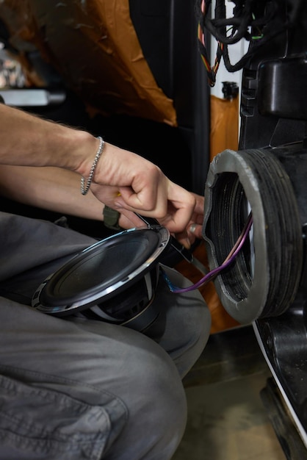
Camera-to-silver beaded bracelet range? 730 mm
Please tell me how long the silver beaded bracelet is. 65 mm
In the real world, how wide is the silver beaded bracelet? 4 mm
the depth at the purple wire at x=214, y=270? 700 mm
